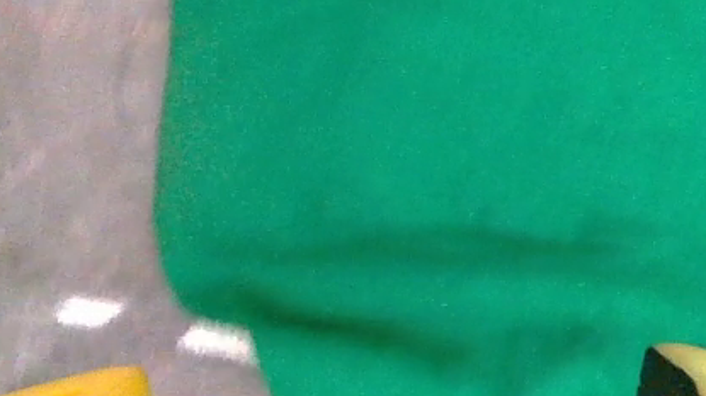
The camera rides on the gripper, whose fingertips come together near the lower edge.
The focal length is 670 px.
Measure the sideways offset of the green t-shirt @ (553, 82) from the jaws.
4.6 cm to the right to line up with the green t-shirt.
From the tips of the fingers, how far forward along the approach axis is the green t-shirt?
Roughly 11.2 cm.
